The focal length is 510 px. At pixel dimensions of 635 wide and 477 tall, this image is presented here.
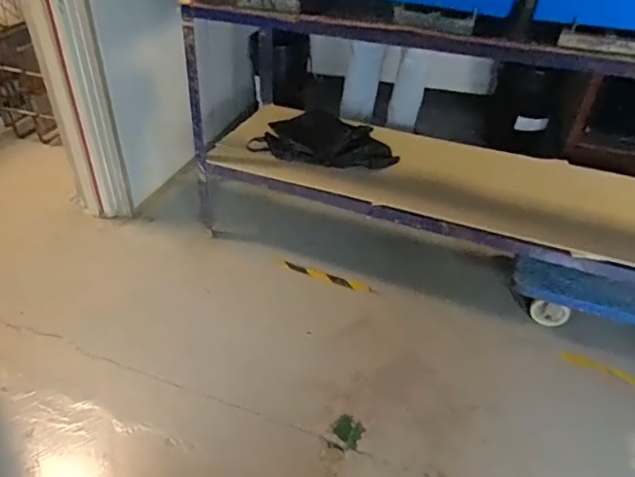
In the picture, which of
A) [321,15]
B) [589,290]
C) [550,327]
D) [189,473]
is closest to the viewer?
[189,473]

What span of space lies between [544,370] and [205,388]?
1104 millimetres

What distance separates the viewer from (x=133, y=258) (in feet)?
5.902

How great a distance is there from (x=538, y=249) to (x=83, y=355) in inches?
53.51

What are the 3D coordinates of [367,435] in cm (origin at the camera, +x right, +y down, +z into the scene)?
(12.6, 51.6, 131.1)

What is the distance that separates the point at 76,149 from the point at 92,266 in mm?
443

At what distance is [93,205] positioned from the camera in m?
1.997

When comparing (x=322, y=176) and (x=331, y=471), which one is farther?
(x=322, y=176)

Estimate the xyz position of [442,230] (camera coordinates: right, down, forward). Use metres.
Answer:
(0.345, -0.015, 1.509)

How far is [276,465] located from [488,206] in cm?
114.1

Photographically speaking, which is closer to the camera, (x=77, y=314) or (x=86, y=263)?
(x=77, y=314)

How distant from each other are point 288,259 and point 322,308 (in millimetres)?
288

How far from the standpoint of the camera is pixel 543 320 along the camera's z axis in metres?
1.665

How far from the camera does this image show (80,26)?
1.622m

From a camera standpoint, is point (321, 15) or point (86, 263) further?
point (86, 263)

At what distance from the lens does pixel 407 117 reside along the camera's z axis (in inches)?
91.13

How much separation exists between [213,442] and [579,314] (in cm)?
112.8

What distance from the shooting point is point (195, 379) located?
1478 millimetres

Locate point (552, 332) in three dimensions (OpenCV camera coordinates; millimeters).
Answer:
(737, 310, 1698)

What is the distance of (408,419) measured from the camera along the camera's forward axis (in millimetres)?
1321

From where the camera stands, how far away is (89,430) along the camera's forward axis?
1.235 meters

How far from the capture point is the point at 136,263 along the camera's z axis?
1.777 meters

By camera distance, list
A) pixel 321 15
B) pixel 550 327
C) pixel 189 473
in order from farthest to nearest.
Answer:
pixel 550 327, pixel 321 15, pixel 189 473
